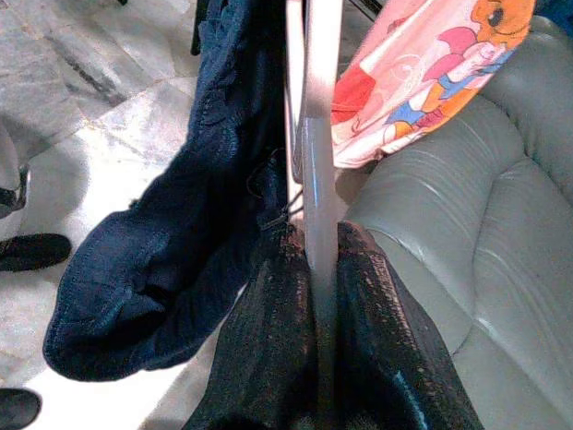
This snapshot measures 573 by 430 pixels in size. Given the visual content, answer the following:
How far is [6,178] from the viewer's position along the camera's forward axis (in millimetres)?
433

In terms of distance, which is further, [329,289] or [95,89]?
[95,89]

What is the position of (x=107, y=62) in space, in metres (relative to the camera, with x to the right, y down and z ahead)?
(-0.479, -0.408, 0.982)

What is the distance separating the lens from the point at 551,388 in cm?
62.0

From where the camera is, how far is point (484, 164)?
0.790m

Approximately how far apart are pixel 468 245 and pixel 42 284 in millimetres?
788

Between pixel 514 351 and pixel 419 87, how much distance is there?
49.5cm

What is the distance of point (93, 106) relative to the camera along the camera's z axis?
90.8 cm

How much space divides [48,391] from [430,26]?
947 mm

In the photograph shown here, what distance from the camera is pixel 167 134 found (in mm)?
960

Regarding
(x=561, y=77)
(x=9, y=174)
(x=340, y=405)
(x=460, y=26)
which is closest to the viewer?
(x=340, y=405)

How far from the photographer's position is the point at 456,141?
2.507 feet

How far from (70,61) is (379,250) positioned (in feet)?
3.639

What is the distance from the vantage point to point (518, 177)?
847mm

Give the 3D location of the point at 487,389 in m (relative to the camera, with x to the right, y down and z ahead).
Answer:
(0.297, 0.258, 0.546)

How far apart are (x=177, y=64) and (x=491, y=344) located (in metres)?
1.040

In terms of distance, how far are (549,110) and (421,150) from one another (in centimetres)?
38.8

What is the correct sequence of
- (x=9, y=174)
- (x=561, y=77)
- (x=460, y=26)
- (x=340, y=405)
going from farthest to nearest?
1. (x=561, y=77)
2. (x=460, y=26)
3. (x=9, y=174)
4. (x=340, y=405)

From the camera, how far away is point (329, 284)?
0.072 m

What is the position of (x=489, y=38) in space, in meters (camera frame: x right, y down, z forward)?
(0.341, -0.297, 0.620)

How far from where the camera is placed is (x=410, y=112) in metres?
0.726

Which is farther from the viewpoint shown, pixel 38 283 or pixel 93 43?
pixel 93 43

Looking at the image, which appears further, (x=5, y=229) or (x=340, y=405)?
(x=5, y=229)
